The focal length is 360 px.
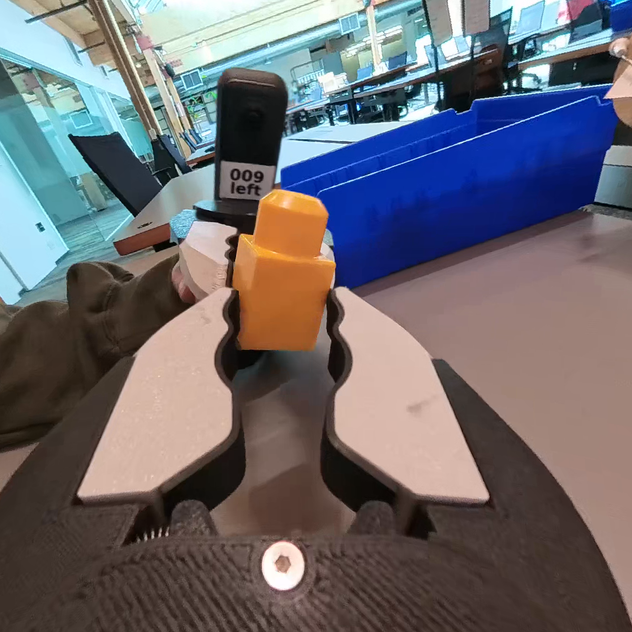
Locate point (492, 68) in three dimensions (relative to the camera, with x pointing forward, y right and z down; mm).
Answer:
(3128, 1428, -2042)

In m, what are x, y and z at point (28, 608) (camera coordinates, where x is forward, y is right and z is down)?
(0.045, -0.039, 0.040)

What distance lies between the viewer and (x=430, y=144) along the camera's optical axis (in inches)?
20.03

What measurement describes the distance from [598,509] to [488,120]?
0.48 m

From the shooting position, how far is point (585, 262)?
0.30 metres

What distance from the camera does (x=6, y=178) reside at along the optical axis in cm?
408.8

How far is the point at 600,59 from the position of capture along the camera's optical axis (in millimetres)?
1644

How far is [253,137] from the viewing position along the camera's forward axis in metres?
0.24

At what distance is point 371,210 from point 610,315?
0.594 ft

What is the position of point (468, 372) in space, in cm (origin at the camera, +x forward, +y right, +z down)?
(23.4, 9.2, 3.5)

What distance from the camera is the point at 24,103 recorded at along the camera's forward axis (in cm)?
415.1

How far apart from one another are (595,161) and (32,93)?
626.4 centimetres

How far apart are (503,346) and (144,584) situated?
24.7 centimetres

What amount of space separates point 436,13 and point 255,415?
3.03 meters

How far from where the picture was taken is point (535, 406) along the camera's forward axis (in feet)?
0.67

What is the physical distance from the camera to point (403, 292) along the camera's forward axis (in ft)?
1.10

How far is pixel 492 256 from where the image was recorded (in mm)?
349

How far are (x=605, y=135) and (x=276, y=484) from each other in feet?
1.32
